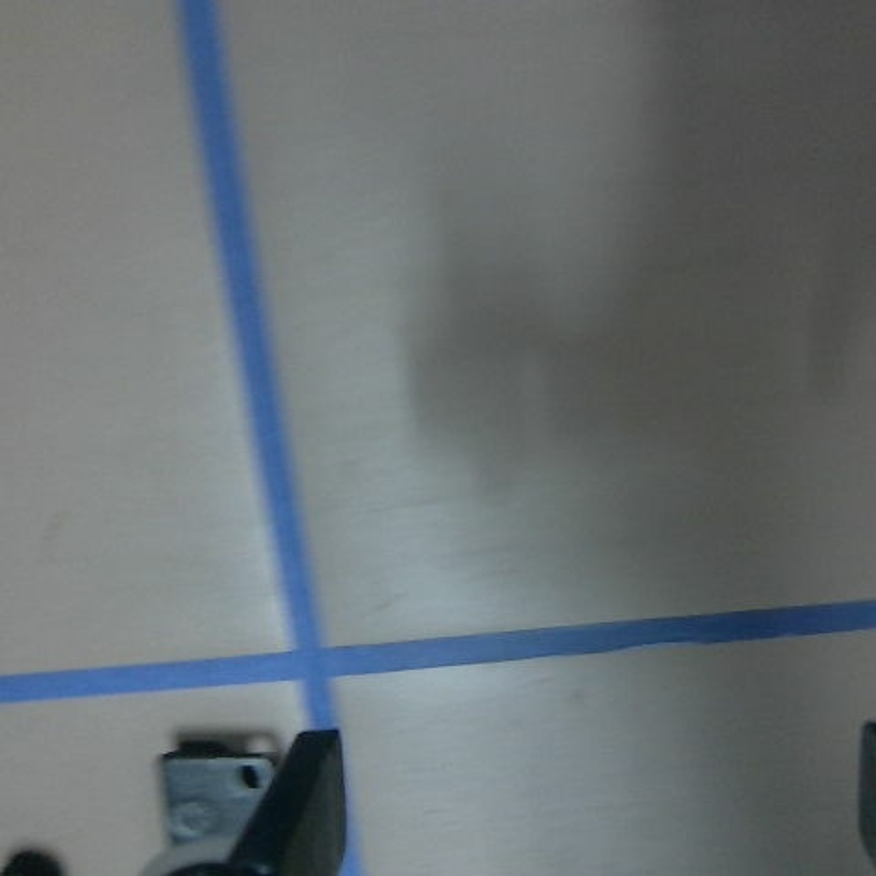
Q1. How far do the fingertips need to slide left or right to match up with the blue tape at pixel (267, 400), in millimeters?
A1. 87 left

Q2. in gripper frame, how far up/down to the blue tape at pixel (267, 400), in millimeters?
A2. 60 up

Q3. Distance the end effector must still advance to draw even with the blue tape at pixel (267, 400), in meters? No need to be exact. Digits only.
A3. 0.09

